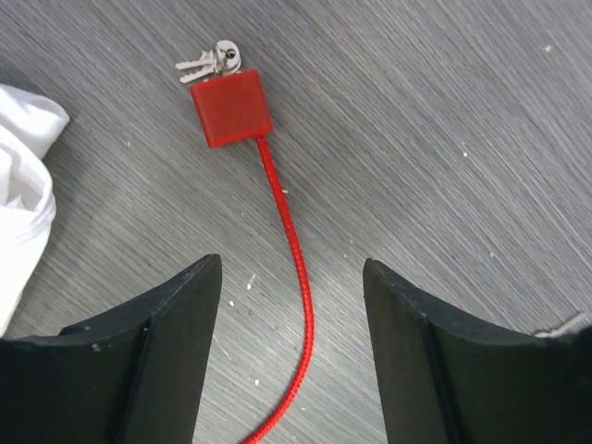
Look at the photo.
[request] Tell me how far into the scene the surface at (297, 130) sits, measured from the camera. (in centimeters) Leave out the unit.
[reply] 20
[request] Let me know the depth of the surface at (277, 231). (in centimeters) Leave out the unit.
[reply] 21
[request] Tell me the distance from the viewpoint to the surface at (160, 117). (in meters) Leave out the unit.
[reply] 0.19
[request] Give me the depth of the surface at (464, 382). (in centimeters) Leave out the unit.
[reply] 5
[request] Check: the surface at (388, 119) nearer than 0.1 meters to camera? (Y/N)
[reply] N.
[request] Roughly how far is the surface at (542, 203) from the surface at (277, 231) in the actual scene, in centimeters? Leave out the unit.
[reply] 16
